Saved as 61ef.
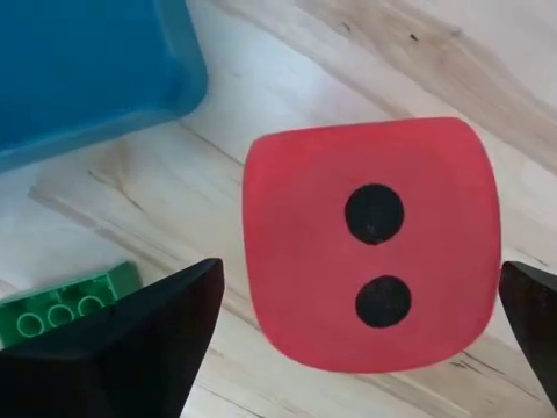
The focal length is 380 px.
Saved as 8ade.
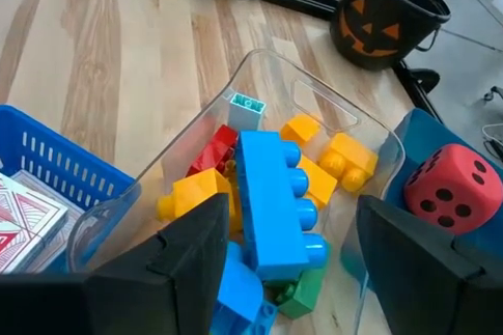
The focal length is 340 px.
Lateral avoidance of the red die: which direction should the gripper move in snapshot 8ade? left
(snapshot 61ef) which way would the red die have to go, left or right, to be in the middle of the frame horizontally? left
